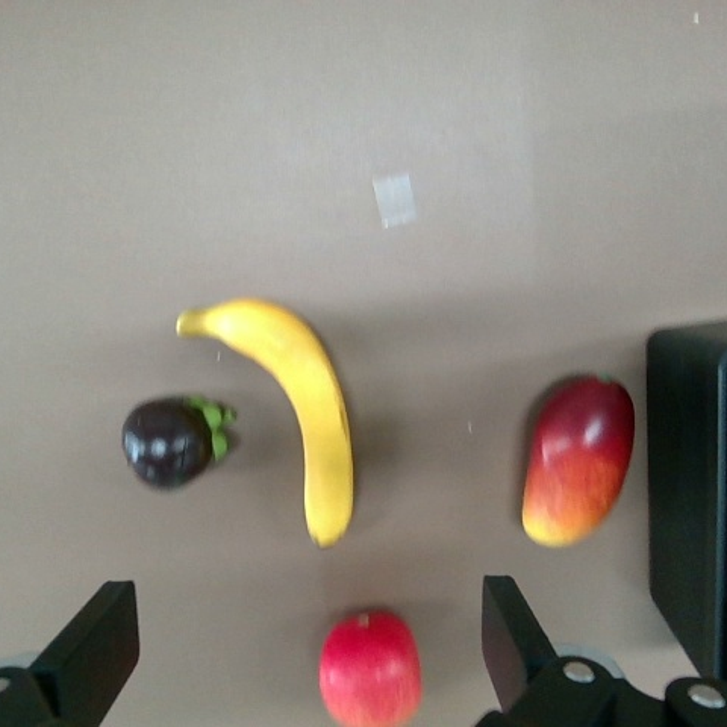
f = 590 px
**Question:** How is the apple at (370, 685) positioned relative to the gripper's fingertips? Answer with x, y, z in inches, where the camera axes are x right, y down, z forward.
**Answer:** (1.0, 6.1, 9.3)

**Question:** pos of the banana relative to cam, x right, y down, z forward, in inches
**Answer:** (-2.5, -1.1, 14.8)

